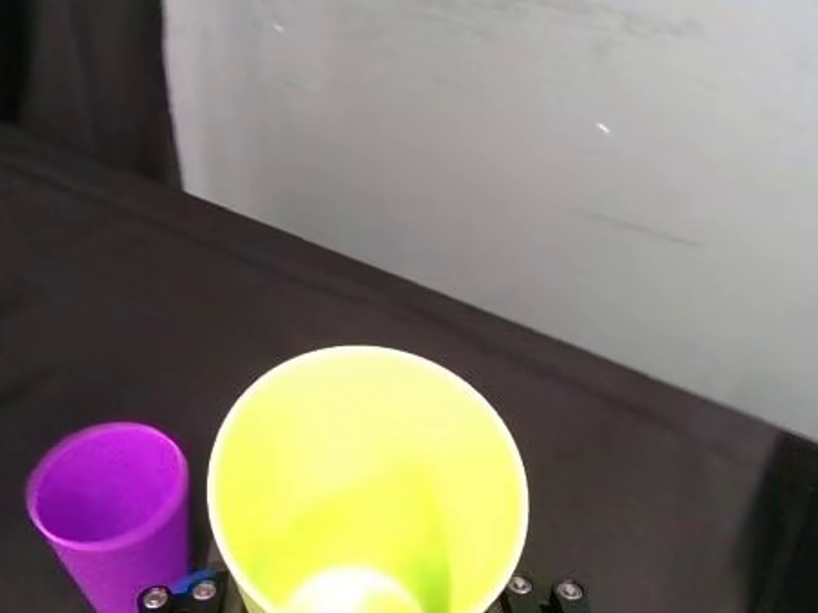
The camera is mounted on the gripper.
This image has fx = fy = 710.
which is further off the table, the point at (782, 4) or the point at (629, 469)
the point at (782, 4)
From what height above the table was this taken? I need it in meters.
0.313 m
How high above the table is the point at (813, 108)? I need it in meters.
0.099 m
